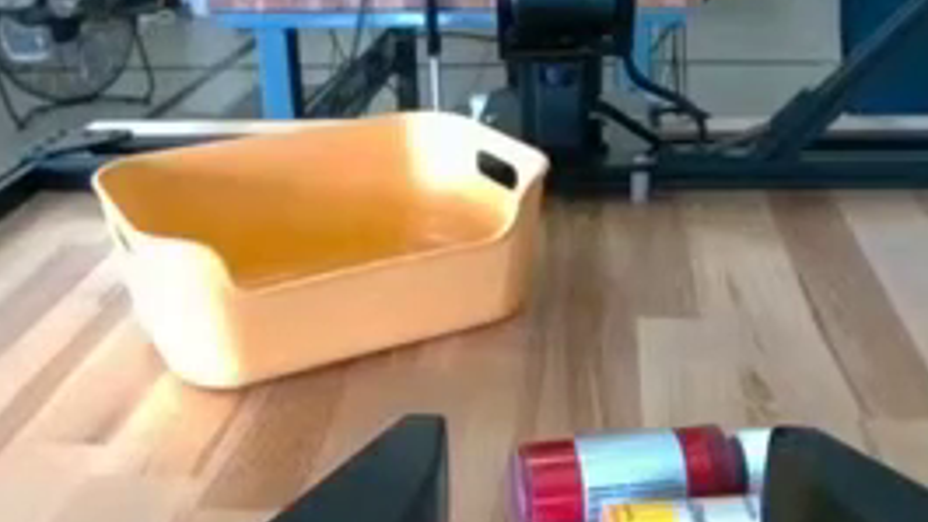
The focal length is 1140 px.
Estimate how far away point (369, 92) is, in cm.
224.8
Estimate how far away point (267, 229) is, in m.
0.626
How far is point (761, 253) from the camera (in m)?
0.649
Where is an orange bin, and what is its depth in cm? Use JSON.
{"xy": [327, 239], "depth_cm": 64.1}
